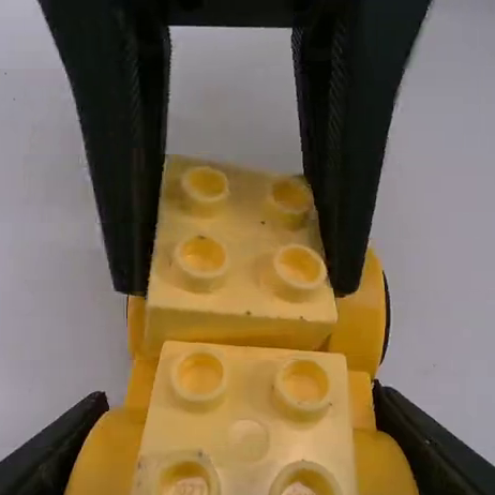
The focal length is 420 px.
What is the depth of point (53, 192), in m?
0.155
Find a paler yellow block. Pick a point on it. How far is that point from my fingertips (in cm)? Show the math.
Where the fingertips would meet: at (241, 413), depth ≈ 9.5 cm
Paler yellow block: at (248, 433), depth ≈ 6.2 cm
Forward = object depth - fingertip depth = 6.2 - 9.5 = -3.3 cm
Right of the fingertips ≈ 0.1 cm
Down from the fingertips ≈ -0.9 cm
Straight-line distance = sqrt(forward^2 + right^2 + down^2) = sqrt((-3.3)^2 + 0.1^2 + (-0.9)^2) = 3.4 cm
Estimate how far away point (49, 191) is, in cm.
15.5
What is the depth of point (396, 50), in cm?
6.4
